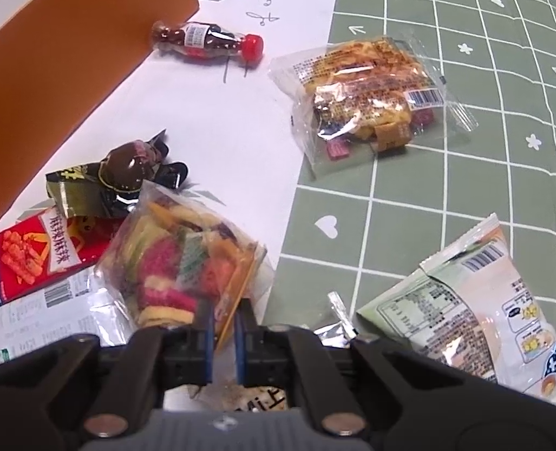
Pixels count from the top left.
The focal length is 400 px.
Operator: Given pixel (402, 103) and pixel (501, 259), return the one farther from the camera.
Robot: pixel (402, 103)
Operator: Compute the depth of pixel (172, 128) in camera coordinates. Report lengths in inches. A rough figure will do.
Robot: about 12 inches
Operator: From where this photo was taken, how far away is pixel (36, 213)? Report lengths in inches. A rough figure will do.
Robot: about 10 inches
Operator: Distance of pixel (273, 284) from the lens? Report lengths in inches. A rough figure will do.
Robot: about 9 inches
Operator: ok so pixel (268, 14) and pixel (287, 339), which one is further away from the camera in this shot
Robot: pixel (268, 14)
